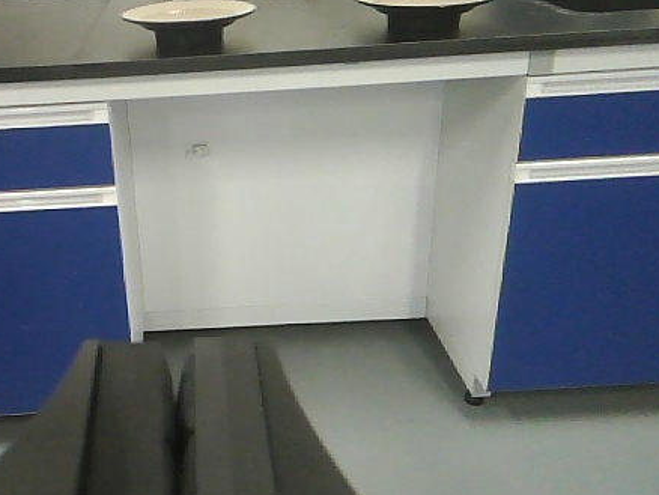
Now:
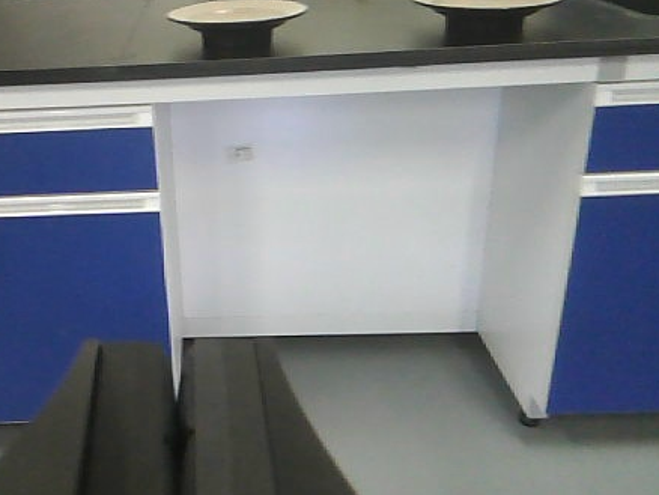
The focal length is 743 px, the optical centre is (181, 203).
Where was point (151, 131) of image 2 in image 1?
[107, 127]
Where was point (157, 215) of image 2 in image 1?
[114, 209]
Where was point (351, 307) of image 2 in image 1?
[307, 297]
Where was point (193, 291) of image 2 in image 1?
[154, 285]
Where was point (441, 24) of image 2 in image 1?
[383, 22]
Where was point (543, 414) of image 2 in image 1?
[486, 392]
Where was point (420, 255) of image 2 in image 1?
[372, 245]
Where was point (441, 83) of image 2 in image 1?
[382, 78]
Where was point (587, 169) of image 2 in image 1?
[520, 157]
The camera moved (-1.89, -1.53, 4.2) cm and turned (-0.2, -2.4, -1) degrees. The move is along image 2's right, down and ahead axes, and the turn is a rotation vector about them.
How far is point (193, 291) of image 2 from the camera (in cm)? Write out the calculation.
In image 1: (154, 285)
Lens distortion: small
With the camera's turn undone = (154, 285) rotated by (0.2, 2.4, 1) degrees = (184, 282)
Parallax in x = 184 - 193 = -9 px, too small to triangulate
Depth by eye ≈ 168.5 cm
